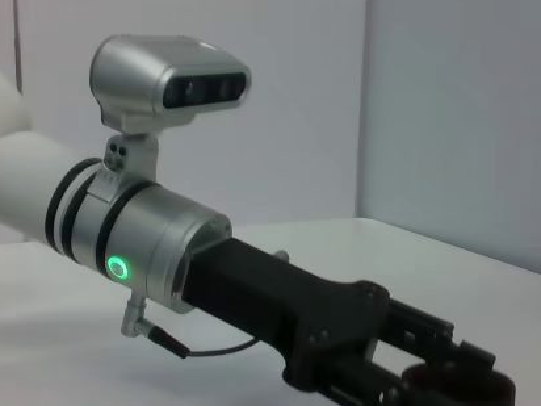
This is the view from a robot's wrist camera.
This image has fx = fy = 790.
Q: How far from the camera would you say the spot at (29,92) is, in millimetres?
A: The depth is 776 mm.
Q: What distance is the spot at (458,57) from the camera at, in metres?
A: Approximately 0.818 m.
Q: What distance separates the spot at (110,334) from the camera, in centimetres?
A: It's 55.2 cm away.
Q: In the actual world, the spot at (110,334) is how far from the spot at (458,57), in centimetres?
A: About 47.0 cm, straight-line.
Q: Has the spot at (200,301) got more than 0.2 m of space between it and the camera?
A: Yes.
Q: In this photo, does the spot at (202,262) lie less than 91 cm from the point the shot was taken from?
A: Yes.
